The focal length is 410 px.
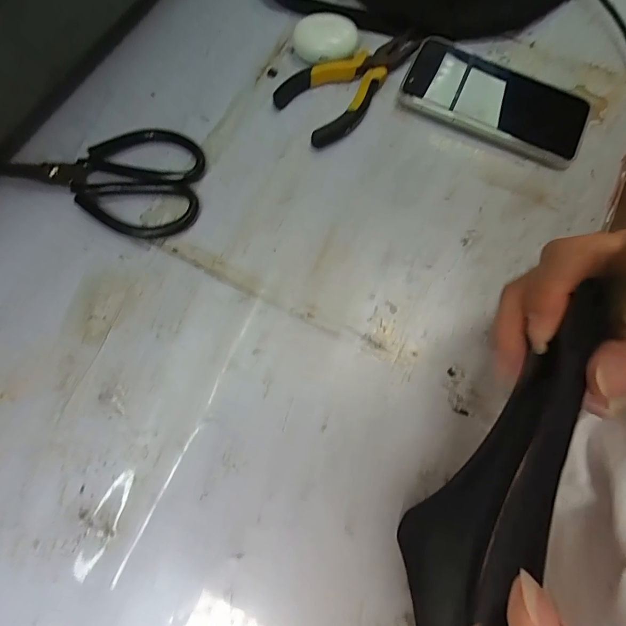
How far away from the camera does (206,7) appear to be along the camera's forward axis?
1.312ft

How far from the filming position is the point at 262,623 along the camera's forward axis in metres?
0.252

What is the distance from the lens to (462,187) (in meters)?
0.349

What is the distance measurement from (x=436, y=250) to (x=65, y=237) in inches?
11.55

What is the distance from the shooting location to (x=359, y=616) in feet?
0.837

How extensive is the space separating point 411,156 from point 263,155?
0.129 meters

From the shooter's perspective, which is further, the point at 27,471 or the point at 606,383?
the point at 27,471

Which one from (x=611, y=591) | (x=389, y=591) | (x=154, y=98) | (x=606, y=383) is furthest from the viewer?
(x=154, y=98)

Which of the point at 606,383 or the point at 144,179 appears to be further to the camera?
the point at 144,179

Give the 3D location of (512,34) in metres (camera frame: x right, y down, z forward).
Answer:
(0.195, -0.272, 0.401)

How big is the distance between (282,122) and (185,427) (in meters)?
0.267

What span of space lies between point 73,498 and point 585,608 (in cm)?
36.6

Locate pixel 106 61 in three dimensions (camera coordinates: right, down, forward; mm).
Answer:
(-192, -234, 382)

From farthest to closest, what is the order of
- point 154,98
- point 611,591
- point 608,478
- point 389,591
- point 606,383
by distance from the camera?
point 154,98 → point 608,478 → point 611,591 → point 389,591 → point 606,383

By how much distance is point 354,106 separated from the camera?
35.3 centimetres

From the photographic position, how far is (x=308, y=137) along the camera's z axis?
0.358 metres

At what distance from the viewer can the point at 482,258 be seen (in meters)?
0.332

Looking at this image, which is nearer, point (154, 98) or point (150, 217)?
point (150, 217)

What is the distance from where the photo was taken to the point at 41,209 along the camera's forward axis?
1.066 ft

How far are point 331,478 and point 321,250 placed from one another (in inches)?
6.76

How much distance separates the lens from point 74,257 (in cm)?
31.8

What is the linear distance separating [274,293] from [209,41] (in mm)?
268

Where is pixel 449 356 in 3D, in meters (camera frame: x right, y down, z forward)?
(0.102, 0.033, 0.307)
